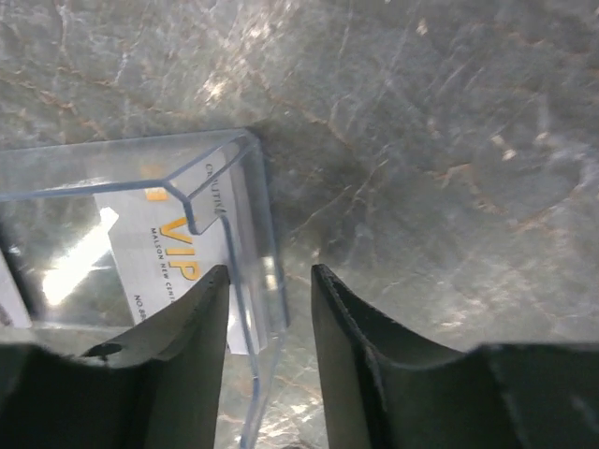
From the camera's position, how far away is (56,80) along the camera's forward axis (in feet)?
0.480

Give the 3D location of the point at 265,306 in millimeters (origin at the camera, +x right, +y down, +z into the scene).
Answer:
(-15, 35, 172)

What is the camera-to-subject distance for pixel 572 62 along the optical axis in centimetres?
11.7

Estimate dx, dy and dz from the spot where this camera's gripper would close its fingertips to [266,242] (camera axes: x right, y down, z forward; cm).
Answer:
(-0.3, -1.0, 1.0)

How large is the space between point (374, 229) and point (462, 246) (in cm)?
3.1

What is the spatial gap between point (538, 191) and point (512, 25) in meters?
0.051

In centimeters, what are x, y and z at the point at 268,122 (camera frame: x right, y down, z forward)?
(-1.1, -3.5, 13.9)

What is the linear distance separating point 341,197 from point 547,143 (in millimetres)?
65

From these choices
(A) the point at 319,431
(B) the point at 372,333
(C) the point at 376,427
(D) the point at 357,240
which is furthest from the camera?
(A) the point at 319,431

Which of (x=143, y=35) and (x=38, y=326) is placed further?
(x=38, y=326)

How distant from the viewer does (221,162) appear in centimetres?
14.1

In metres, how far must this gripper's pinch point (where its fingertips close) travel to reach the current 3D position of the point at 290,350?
0.049

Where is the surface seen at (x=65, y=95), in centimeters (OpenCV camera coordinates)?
(-8.9, -4.9, 14.8)

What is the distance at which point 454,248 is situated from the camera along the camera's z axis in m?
0.146

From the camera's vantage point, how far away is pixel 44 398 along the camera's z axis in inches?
1.36

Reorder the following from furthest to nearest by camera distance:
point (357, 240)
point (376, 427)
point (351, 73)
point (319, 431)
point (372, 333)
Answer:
1. point (319, 431)
2. point (357, 240)
3. point (351, 73)
4. point (372, 333)
5. point (376, 427)

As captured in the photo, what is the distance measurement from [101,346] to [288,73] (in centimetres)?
9.9

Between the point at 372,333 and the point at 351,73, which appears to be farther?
the point at 351,73

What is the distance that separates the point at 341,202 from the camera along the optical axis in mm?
147

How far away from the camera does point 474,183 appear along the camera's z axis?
0.446 ft

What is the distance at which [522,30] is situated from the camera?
116 mm

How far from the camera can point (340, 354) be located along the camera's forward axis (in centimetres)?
8.7

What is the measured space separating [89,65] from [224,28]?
0.054 m

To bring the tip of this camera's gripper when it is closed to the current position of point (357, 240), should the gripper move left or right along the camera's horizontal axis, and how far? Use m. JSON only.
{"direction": "right", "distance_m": 0.032}

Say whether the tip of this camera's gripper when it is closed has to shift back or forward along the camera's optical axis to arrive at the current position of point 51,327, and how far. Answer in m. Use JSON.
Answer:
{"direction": "forward", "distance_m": 0.055}

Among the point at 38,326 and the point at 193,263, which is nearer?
the point at 193,263

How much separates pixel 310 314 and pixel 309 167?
6.3 cm
